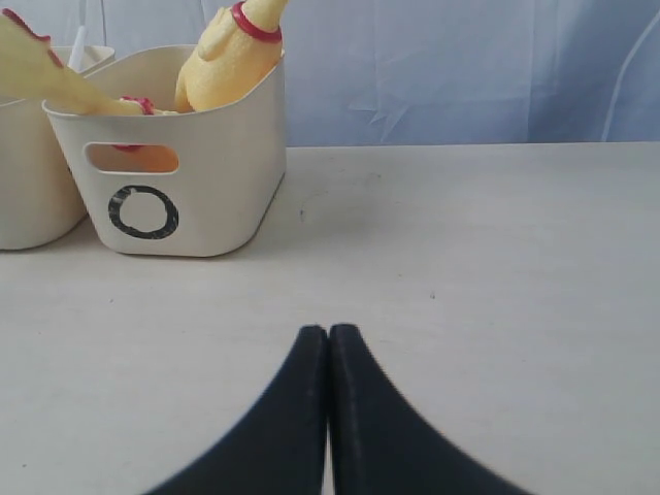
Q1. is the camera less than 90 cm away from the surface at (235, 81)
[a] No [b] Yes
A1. b

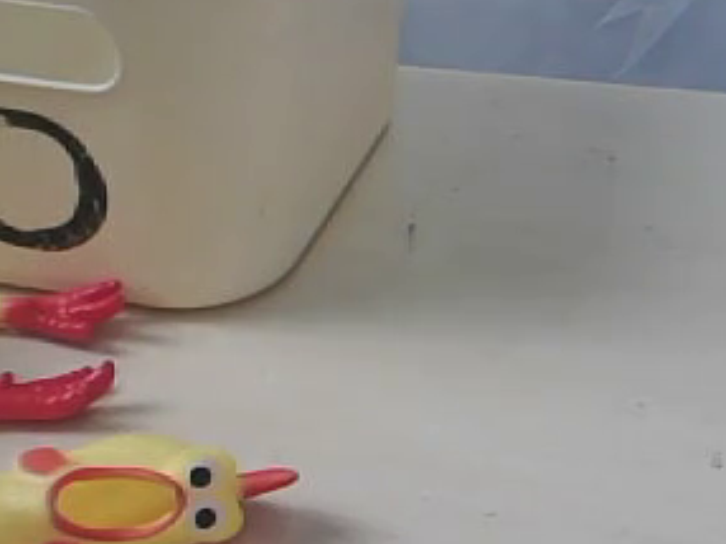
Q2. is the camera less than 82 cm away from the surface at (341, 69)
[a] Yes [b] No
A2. a

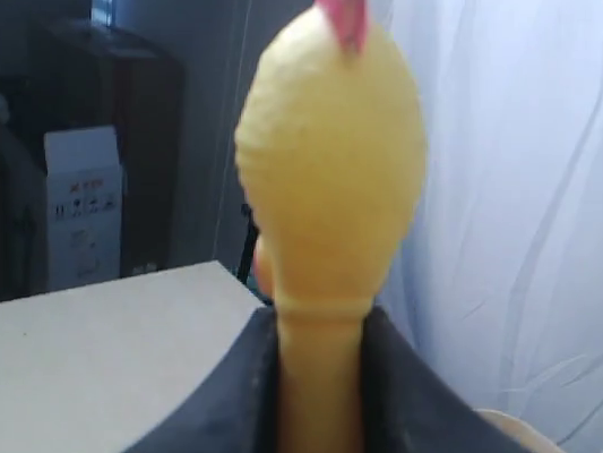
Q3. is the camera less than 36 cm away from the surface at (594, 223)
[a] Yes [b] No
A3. b

